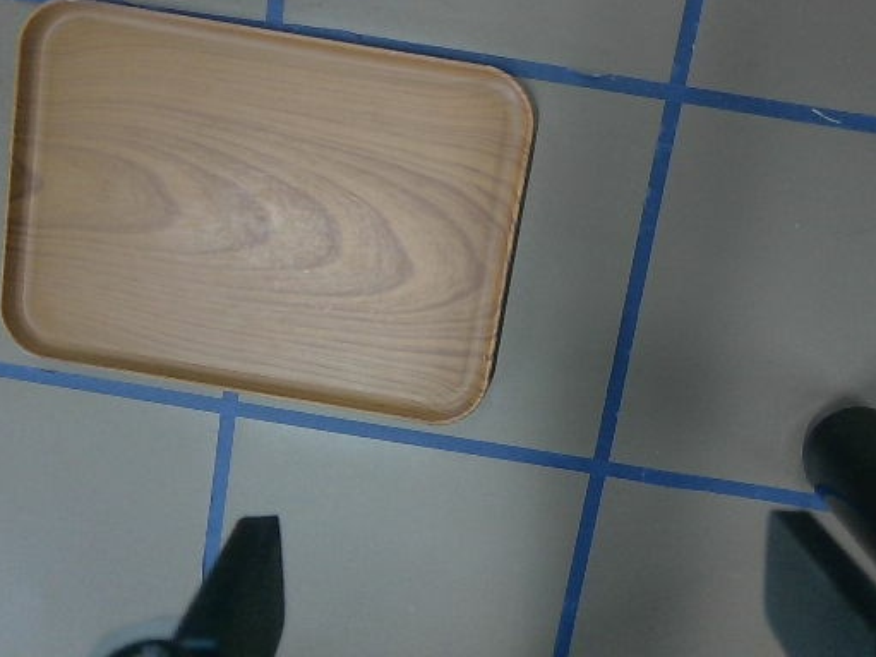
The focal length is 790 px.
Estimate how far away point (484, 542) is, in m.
0.527
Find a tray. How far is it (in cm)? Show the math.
Position in the image: (252, 210)
Edges: (13, 169), (512, 253)
Size in the image = √((512 - 13)² + (253 - 169)²) = 506 px
Physical size ≈ 31.5 cm
Depth = focal length · physical size / size in the image = 790 · 31.5 / 506 = 49.2 cm
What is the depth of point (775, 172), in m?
0.483
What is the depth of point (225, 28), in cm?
47.7
